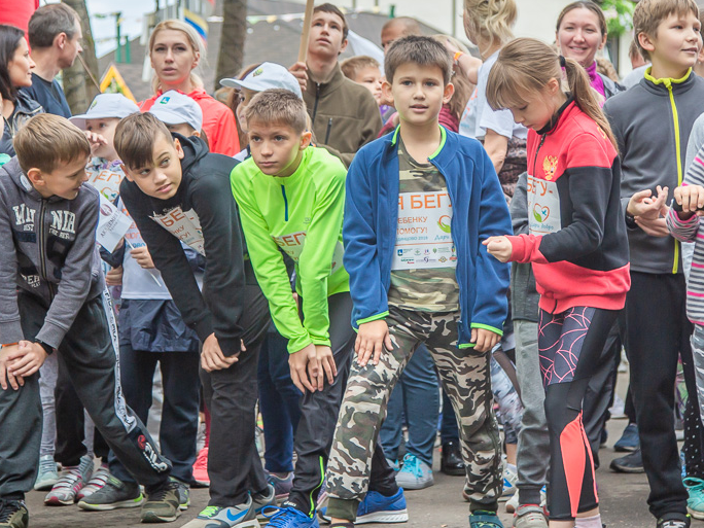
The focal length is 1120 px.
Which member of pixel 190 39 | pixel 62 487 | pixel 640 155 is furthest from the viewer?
pixel 190 39

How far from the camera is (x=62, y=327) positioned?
5.00m

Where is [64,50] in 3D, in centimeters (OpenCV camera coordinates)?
(-168, -125, 659)

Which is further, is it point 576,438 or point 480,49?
point 480,49

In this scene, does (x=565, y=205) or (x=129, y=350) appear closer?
(x=565, y=205)

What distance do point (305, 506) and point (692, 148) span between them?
2.20m

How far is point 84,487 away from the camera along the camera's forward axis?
5.66 m

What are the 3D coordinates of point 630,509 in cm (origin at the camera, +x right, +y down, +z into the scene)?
(131, 116, 524)

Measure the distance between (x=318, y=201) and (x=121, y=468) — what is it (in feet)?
6.19

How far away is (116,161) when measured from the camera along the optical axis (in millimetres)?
6311

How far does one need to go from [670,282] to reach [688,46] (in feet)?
3.32

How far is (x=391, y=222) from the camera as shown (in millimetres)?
4456

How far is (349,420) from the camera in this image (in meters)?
4.32

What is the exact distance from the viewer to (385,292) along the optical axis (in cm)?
442

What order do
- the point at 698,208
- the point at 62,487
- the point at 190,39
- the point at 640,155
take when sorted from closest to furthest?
the point at 698,208
the point at 640,155
the point at 62,487
the point at 190,39

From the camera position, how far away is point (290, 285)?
16.0 ft

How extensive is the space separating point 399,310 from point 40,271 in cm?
170

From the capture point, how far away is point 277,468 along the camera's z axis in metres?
5.73

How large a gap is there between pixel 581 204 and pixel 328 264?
1158 mm

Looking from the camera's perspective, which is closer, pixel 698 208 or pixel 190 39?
pixel 698 208

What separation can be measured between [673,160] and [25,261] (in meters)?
2.89

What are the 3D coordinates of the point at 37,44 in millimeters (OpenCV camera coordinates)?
(-1832, -1279, 6581)

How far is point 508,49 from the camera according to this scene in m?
4.26
